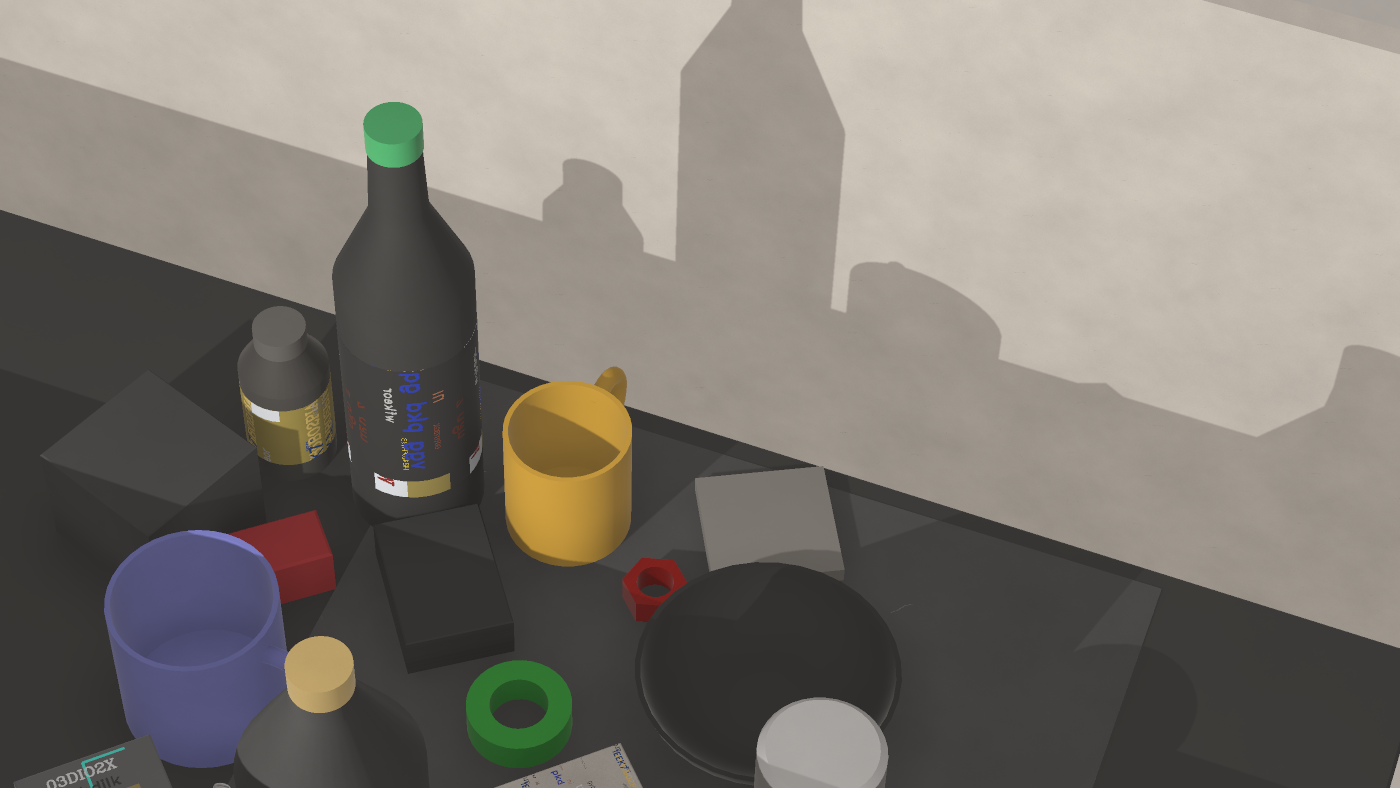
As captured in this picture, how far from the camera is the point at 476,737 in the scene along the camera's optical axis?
1.75 meters

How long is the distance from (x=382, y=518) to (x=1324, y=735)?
1.769ft

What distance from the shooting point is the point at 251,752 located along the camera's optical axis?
57.52 inches

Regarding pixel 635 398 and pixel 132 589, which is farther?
pixel 635 398

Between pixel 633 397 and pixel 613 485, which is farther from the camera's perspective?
pixel 633 397

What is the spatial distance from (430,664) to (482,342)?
23.57 inches

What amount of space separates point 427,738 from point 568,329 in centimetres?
59.5

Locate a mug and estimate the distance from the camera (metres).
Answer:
(569, 447), 1.868 metres

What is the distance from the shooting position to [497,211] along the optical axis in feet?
7.36

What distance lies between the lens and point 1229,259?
79.28 inches

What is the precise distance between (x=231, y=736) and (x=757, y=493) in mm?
336

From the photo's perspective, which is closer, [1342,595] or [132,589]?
[132,589]

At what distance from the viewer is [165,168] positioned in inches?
92.30

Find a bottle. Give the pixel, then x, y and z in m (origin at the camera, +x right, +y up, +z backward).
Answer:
[407,338], at (-0.154, 0.029, -1.713)

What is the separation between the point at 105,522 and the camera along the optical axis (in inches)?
70.43

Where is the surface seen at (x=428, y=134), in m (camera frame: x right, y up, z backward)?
(-0.185, 0.176, -2.208)

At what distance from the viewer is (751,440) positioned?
2.33 m

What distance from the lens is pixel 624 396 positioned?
6.143ft

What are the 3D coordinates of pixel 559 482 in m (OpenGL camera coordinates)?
(-0.077, -0.049, -1.781)
